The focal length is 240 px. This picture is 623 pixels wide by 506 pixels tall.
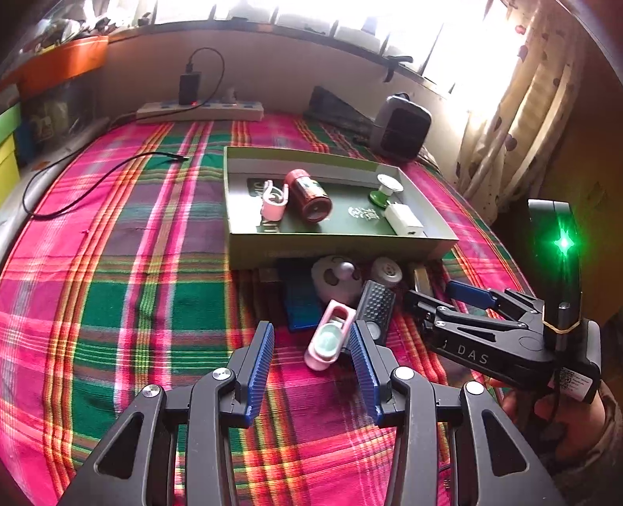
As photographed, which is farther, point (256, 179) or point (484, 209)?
point (484, 209)

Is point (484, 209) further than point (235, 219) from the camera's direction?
Yes

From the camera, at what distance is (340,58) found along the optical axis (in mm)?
439

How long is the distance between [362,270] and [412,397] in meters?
0.151

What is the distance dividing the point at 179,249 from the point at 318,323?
122 millimetres

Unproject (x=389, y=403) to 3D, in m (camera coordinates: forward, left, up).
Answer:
(0.066, -0.026, -0.049)

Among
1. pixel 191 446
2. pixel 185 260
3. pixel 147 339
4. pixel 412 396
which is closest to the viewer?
pixel 191 446

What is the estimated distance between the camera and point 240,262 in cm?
16.6

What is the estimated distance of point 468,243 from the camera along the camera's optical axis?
32.0 centimetres

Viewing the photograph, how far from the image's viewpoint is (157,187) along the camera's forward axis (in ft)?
0.710

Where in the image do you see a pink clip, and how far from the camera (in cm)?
(330,336), 13.8 cm

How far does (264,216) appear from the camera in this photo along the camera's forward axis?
21.9 cm

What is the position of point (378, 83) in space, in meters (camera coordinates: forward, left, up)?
(0.500, -0.173, 0.443)

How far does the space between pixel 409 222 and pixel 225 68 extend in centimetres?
50.1

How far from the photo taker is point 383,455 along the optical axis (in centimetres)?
10.7

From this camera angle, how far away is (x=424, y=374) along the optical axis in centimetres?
15.5

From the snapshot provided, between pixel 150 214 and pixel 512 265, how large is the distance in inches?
21.47

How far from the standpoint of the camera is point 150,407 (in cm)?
5.2
